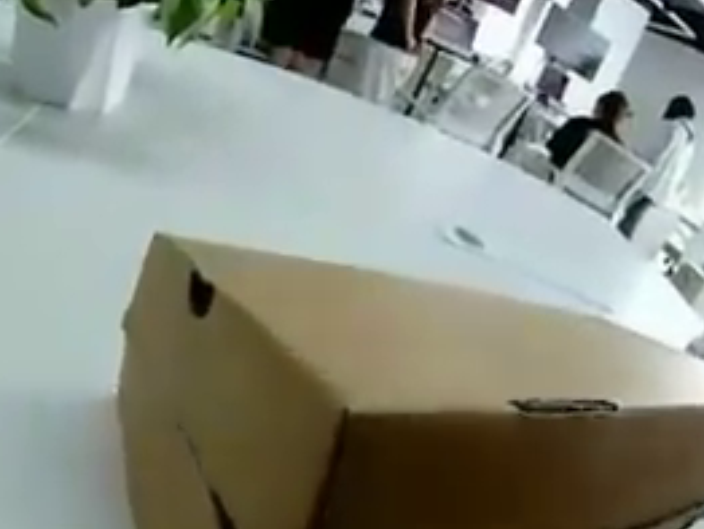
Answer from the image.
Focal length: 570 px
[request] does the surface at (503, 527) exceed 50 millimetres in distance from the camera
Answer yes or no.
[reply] yes
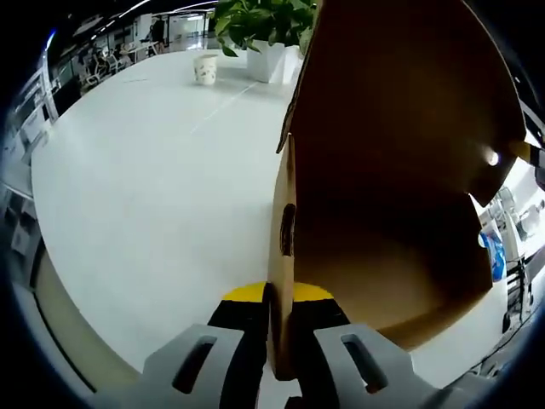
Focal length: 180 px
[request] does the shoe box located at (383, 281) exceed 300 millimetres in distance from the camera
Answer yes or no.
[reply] no
